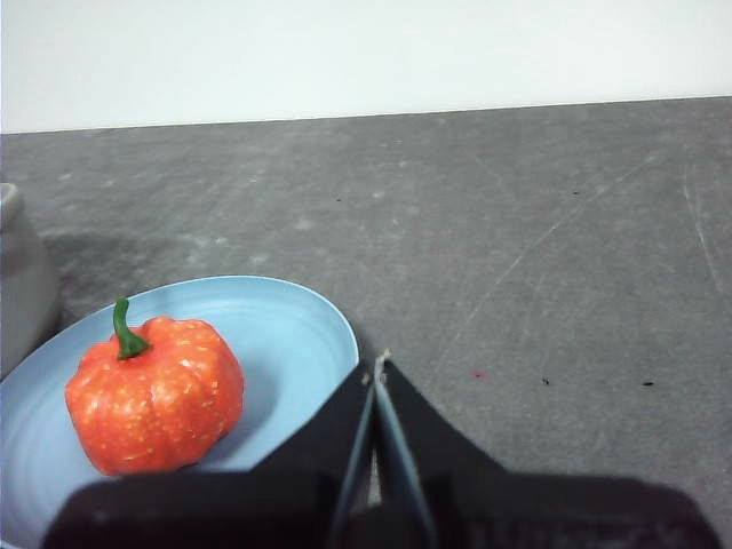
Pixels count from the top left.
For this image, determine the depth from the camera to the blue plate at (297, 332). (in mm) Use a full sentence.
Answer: The z-distance from the camera to the blue plate at (297, 332) is 331 mm.
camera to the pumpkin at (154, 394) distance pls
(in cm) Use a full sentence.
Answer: The distance between the lens and the pumpkin at (154, 394) is 23.1 cm.
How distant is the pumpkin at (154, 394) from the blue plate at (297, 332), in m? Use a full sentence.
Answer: The actual distance between the blue plate at (297, 332) and the pumpkin at (154, 394) is close to 0.113 m.
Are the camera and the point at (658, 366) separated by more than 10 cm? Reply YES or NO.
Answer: YES
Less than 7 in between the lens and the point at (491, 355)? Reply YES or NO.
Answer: NO
